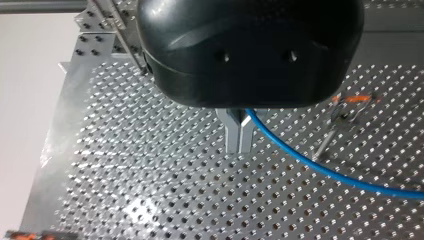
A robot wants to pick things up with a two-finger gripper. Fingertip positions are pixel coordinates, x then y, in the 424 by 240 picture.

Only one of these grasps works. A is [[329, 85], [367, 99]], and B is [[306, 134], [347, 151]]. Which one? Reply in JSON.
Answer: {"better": "B", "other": "misses"}

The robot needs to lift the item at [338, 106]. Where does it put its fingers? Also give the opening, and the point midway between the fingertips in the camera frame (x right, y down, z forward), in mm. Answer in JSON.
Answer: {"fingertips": [[319, 130], [339, 144]], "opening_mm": 31, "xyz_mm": [161, 15, 428]}

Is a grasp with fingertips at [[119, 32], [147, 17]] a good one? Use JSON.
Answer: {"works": false, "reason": "blocked"}

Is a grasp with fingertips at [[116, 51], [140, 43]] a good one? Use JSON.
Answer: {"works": true}

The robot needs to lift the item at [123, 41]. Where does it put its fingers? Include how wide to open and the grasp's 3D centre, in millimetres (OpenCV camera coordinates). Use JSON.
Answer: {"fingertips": [[120, 53], [138, 45]], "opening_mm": 33, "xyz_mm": [-148, -134, 529]}

